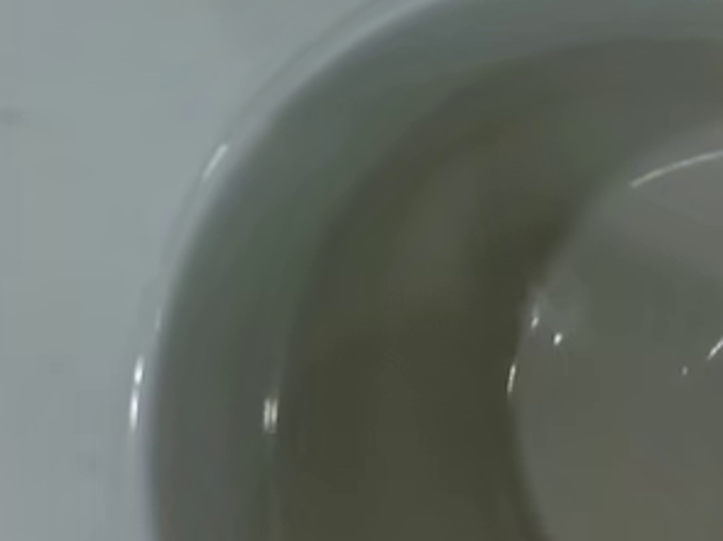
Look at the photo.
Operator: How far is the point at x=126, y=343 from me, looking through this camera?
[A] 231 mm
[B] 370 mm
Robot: [A]
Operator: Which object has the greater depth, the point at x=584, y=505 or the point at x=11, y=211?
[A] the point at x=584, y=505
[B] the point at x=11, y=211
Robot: [B]
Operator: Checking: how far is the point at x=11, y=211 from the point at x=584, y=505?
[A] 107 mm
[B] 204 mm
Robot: [A]
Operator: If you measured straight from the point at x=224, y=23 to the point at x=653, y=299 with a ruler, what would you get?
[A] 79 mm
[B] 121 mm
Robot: [A]
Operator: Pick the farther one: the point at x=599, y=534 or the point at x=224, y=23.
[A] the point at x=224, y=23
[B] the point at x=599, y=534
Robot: [A]
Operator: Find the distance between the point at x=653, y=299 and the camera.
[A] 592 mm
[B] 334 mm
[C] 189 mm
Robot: [C]
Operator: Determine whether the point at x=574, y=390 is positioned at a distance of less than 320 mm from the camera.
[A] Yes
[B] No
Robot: [A]
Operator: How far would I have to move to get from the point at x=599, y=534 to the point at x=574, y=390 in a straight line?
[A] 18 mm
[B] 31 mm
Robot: [A]
